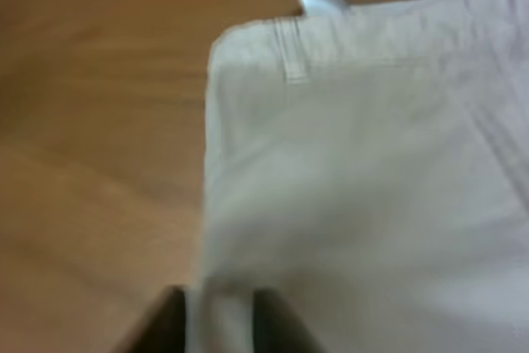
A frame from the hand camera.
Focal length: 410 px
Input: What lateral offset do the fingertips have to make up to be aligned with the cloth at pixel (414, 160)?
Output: Right 4.8 in.
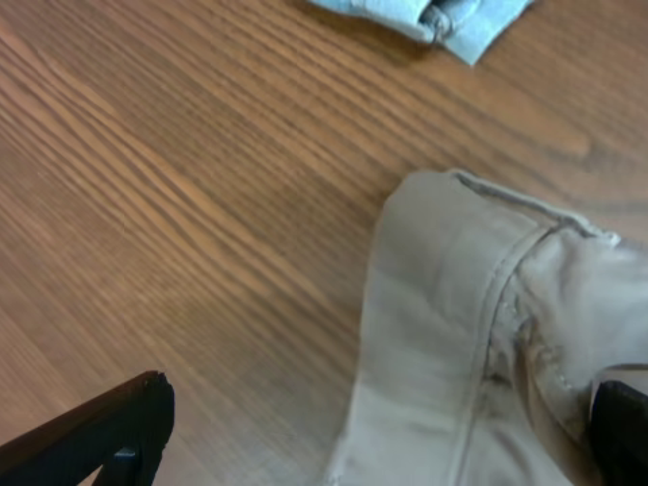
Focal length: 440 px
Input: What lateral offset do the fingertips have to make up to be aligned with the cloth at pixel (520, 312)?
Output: Right 2.0 in.
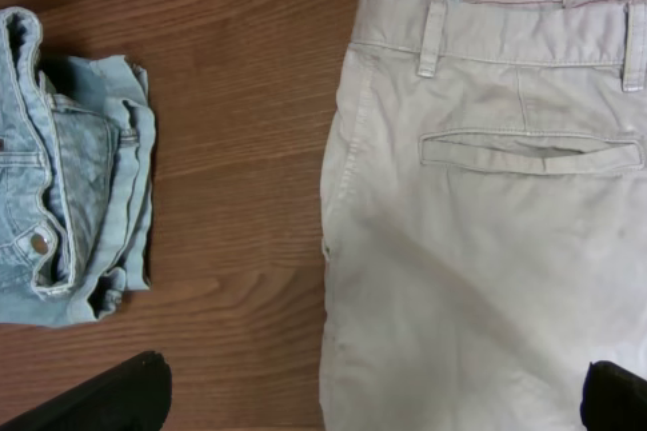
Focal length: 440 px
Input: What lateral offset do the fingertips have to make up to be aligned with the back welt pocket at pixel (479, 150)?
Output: Right 2.9 in.
